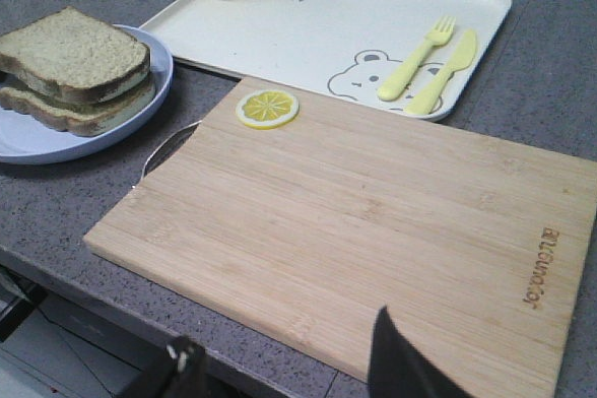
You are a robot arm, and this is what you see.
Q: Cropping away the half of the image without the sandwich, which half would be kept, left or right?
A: Left.
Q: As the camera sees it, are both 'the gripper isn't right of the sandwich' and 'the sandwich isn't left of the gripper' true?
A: No.
